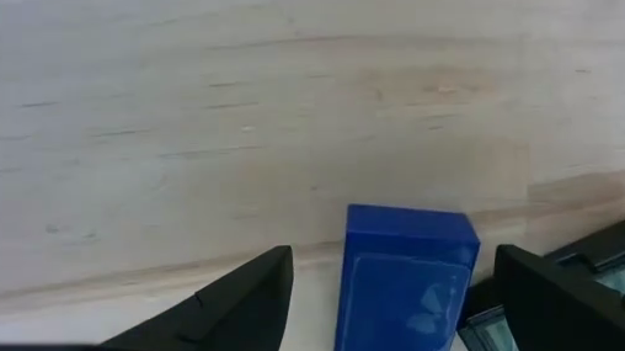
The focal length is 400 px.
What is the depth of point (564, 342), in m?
0.077
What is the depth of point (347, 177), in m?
0.106
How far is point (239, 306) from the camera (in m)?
0.071
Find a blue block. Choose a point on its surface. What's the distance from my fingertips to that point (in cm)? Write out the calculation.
Where the fingertips would meet: pixel (397, 259), depth ≈ 11.0 cm
Blue block: pixel (410, 255), depth ≈ 9.9 cm
Ahead = object depth - fingertip depth = 9.9 - 11.0 = -1.1 cm
Right of the fingertips ≈ 0.2 cm
Down from the fingertips ≈ -0.3 cm
Straight-line distance = √(ahead² + right² + down²) = √((-1.1)² + 0.2² + (-0.3)²) = 1.2 cm
